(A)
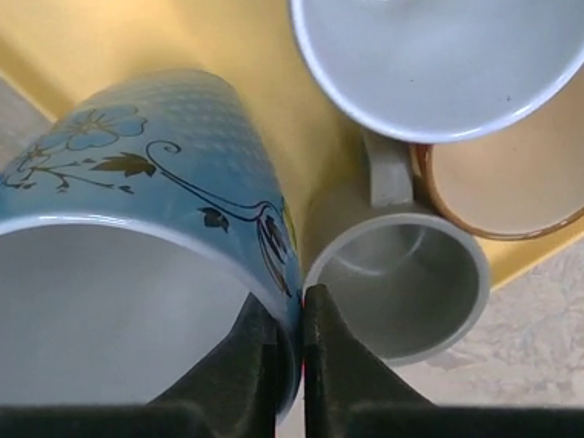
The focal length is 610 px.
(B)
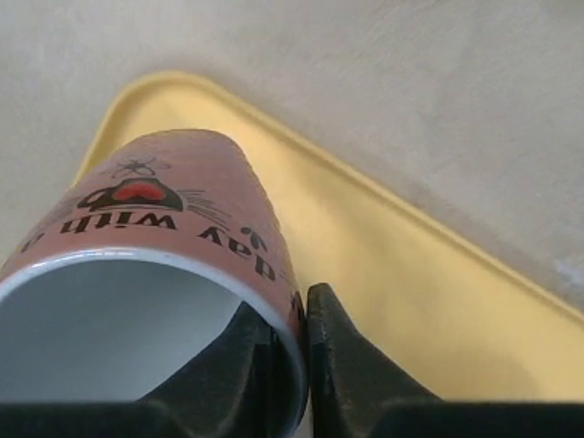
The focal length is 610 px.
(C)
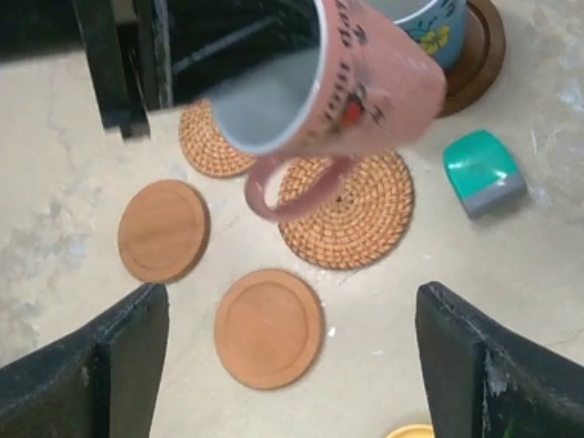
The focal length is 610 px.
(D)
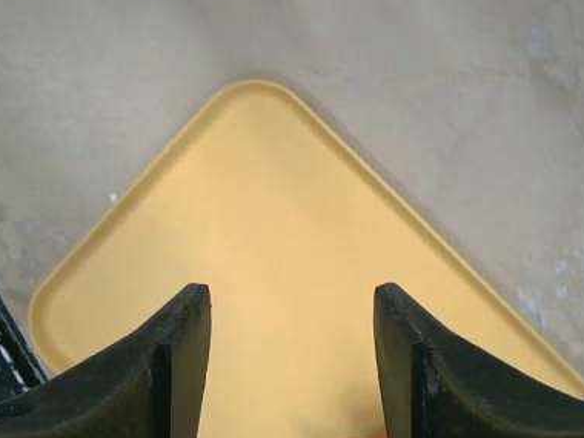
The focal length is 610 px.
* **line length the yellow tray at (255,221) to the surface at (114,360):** 26.4 centimeters.
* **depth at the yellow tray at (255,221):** 35.8 centimeters.
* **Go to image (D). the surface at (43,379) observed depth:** 38.3 centimeters.
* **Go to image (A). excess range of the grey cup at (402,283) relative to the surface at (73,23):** 4.2 centimeters.
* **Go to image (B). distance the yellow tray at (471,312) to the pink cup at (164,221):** 20.5 centimeters.
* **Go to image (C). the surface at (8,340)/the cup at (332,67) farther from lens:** The surface at (8,340).
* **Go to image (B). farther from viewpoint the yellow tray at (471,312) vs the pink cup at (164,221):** The yellow tray.
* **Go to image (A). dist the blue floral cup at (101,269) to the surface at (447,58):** 11.2 centimeters.
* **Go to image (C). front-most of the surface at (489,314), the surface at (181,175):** The surface at (489,314).
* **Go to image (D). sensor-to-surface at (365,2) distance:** 34.2 centimeters.
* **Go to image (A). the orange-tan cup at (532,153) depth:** 21.2 centimeters.
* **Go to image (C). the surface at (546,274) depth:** 39.5 centimeters.
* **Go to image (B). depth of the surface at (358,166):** 26.7 centimeters.
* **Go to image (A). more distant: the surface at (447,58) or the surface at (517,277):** The surface at (517,277).
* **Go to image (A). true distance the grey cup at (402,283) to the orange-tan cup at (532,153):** 7.3 centimeters.
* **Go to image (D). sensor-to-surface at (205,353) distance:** 13.8 centimeters.
